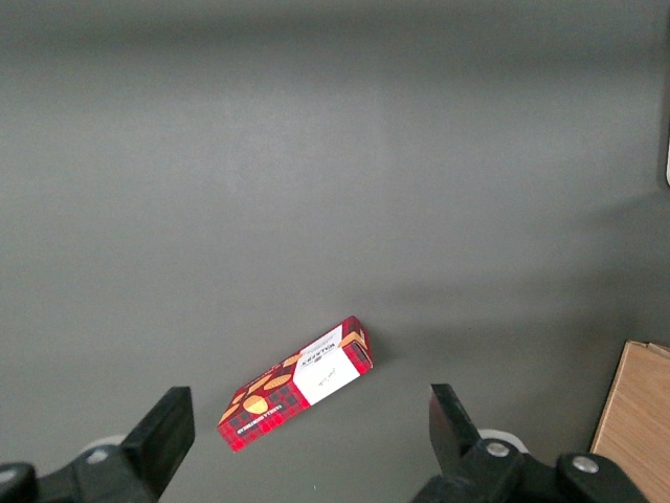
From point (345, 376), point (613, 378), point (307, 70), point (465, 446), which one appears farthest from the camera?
point (613, 378)

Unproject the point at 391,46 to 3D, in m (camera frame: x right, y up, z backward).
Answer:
(0.068, 0.268, -0.515)

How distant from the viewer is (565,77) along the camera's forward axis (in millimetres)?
518

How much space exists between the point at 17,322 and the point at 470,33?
0.739 m

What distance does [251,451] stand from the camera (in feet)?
1.995

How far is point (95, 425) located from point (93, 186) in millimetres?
359

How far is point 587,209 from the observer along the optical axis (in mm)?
543

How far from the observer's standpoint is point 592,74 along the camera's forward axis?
20.38 inches

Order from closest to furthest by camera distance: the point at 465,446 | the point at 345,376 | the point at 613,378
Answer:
the point at 465,446
the point at 345,376
the point at 613,378

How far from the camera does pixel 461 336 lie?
1.875 ft

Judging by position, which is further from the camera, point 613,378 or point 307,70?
point 613,378

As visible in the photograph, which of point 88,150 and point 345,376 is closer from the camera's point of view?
point 345,376

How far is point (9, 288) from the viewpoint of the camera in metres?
0.577

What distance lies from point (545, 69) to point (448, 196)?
199mm

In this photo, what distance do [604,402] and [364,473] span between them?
36.2 centimetres

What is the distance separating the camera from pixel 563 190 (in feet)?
1.770

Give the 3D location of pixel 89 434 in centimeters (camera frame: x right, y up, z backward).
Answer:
(-37.9, -27.0, -61.5)

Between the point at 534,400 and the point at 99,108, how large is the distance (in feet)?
2.388

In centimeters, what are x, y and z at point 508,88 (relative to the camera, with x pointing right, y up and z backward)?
(22.0, 21.7, -52.1)

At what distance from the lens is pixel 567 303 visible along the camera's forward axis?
560 mm

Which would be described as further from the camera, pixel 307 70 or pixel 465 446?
pixel 307 70

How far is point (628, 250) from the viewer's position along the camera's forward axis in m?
0.551

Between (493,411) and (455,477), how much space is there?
0.575m
